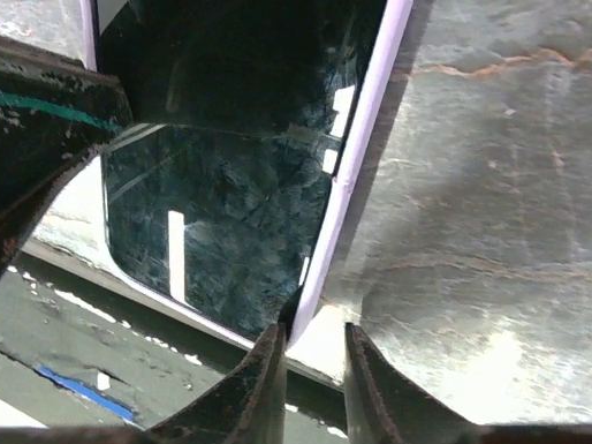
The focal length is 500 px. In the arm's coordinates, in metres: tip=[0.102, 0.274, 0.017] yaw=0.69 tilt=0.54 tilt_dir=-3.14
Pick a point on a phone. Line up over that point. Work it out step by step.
Phone: at (252, 75)
Going straight down, the gripper lands at: (329, 320)
Offset right in the image: about -0.018 m
Offset up in the image: about 0.073 m
Image right, in the arm's axes = (cos(yaw), sin(yaw)) = (cos(0.69), sin(0.69)) = (0.771, 0.637)
Image up, in the arm's axes = (-sin(yaw), cos(yaw)) = (-0.637, 0.771)
Move = offset right * image right + offset up * image up = -0.018 * (0.771, 0.637) + 0.073 * (-0.637, 0.771) = (-0.060, 0.045) m
New position = tip + move = (0.102, 0.274) + (-0.060, 0.045) = (0.042, 0.319) m
Distance to move = sqrt((-0.060)^2 + 0.045^2) = 0.075 m
Lined up before the move (within 0.02 m)? 0.075 >= 0.02, so no
